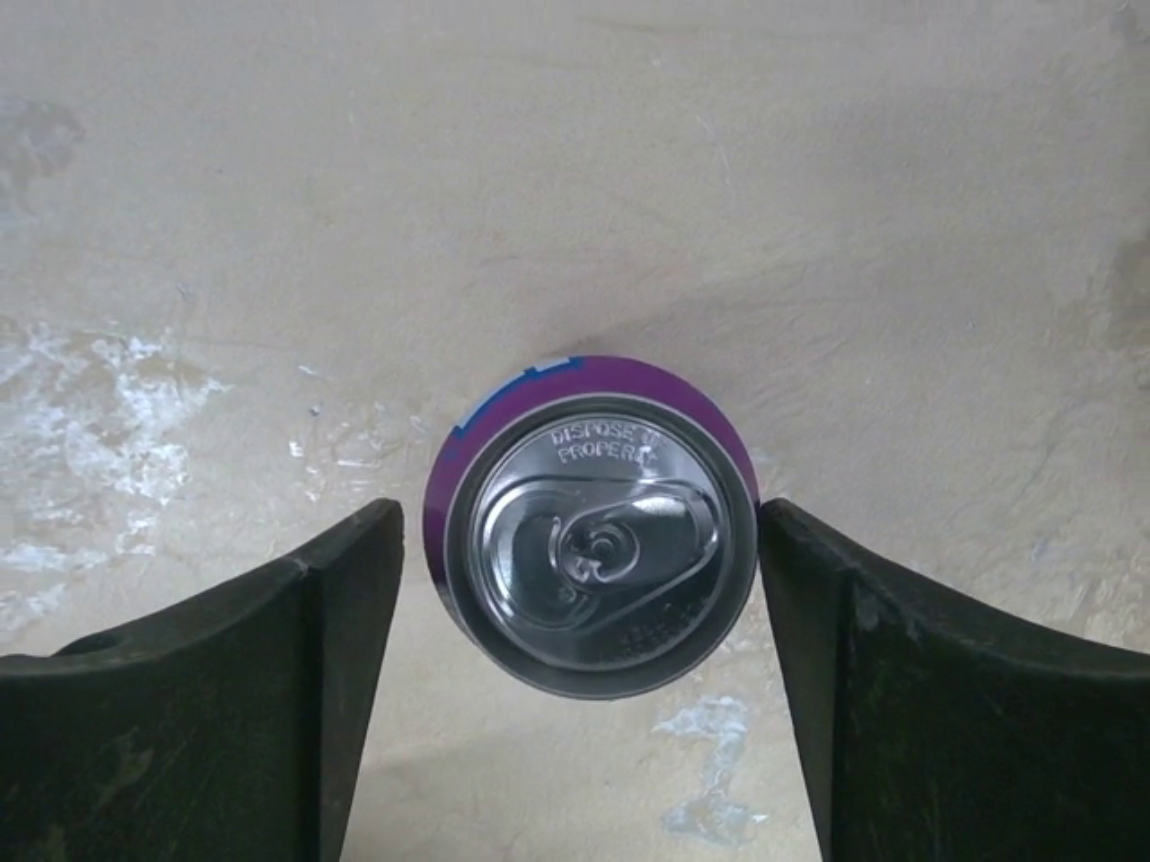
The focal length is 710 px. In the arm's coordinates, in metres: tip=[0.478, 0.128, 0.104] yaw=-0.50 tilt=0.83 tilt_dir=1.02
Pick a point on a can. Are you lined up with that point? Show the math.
Can: pixel (593, 494)
Where the gripper would land if lowered straight down: (581, 515)
Offset right in the picture ≈ 0.001 m
Offset up in the picture ≈ 0.009 m
Picture right, in the arm's axes = (cos(yaw), sin(yaw)) = (cos(-0.50), sin(-0.50)) = (0.878, -0.479)
Picture up, in the arm's axes = (-sin(yaw), cos(yaw)) = (0.479, 0.878)
Move = offset right * picture right + offset up * picture up = 0.001 * (0.878, -0.479) + 0.009 * (0.479, 0.878) = (0.005, 0.007) m
New position = tip + move = (0.478, 0.128) + (0.005, 0.007) = (0.483, 0.135) m
Length of the move = sqrt(0.005^2 + 0.007^2) = 0.009 m
Lined up (within 0.02 m)? 0.009 < 0.02, so yes
